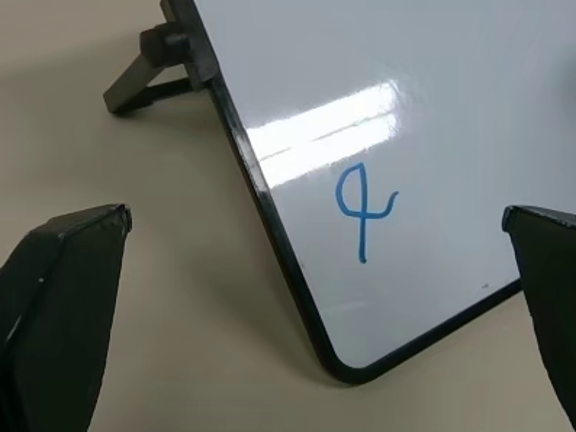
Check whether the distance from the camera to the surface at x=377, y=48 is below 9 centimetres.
no
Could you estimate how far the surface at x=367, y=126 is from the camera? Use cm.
That's 20 centimetres.
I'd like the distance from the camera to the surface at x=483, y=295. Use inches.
Close to 8 inches.
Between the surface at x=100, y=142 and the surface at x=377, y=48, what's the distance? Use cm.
13 centimetres
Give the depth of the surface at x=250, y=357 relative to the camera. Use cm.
Close to 20 centimetres.
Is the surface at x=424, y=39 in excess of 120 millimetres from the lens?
yes
